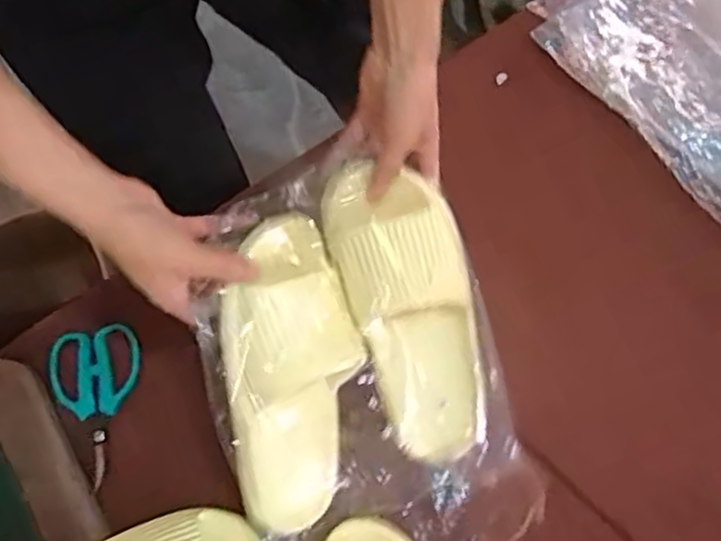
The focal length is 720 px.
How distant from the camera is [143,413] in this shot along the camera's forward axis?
0.691m

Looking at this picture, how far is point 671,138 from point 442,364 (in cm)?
33.8

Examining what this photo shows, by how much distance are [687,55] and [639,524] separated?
470mm

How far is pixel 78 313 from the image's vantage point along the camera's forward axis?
730 millimetres

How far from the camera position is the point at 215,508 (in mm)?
643

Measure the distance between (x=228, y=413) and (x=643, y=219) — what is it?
445mm

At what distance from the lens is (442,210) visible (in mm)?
597

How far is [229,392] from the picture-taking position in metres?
0.554

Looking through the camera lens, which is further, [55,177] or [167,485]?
[167,485]

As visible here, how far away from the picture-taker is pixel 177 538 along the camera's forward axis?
589mm

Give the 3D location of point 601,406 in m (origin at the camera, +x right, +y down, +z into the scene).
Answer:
(0.253, 0.143, 0.744)

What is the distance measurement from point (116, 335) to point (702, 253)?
0.573 m

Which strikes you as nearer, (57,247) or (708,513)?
(708,513)

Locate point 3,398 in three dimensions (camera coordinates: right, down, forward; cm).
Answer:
(-33.5, 12.0, 69.6)

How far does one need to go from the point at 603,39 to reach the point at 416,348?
1.260ft

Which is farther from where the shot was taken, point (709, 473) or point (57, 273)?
point (57, 273)

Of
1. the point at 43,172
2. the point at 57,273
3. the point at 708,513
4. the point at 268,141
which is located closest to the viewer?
the point at 43,172

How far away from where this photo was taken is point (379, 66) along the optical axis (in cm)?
54.9

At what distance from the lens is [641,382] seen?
2.356ft

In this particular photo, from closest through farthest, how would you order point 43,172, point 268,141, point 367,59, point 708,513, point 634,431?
point 43,172
point 367,59
point 708,513
point 634,431
point 268,141

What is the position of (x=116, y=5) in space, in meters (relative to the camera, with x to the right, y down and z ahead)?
(-0.187, -0.204, 0.564)

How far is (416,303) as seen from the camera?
568mm

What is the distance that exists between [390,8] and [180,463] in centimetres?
43.7
